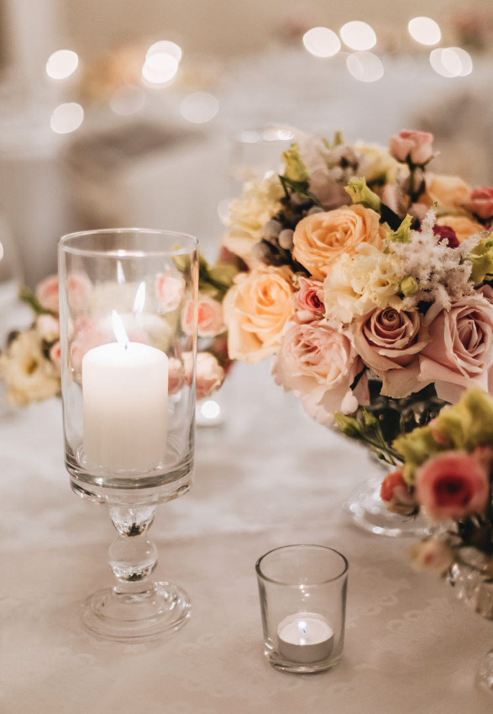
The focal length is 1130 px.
**i need the depth for the blush pink rose seen at (318, 367)
In inches, please.**
25.3 in

**i need the depth for the glass candle holder seen at (130, 405)
In inches, please.**
24.7 in

**i need the depth for the glass pedestal base seen at (137, 613)
In inches, please.**
25.8 in

**i need the depth for the small glass votive holder seen at (302, 607)
In inches, please.**
24.0 in

**i need the depth for the spot at (70, 612)
In inches, please.**
26.0 in

**i need the depth for the spot at (276, 505)
In inches, please.**
30.6 in

**depth of the spot at (395, 176)
In inches, please.**
28.0 in

**In this picture, how far from the camera is the spot at (185, 326) (inches)?**
25.1 in

